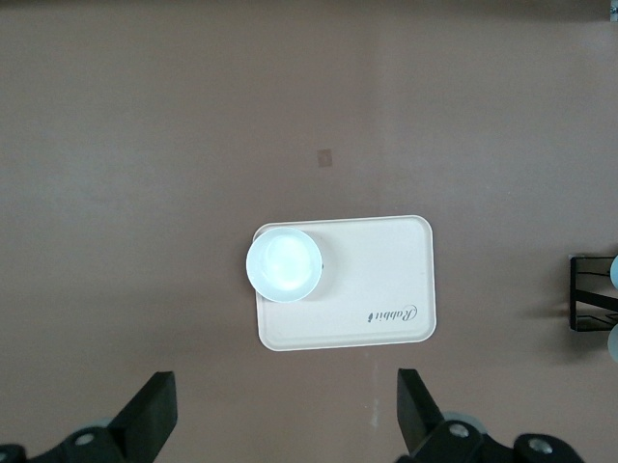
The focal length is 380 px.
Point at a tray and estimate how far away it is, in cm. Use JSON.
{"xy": [372, 298], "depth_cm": 64.5}
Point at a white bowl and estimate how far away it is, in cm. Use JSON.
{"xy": [284, 258], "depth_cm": 62.1}
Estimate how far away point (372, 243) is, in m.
0.64
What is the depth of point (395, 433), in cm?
65.5
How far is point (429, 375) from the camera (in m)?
0.65
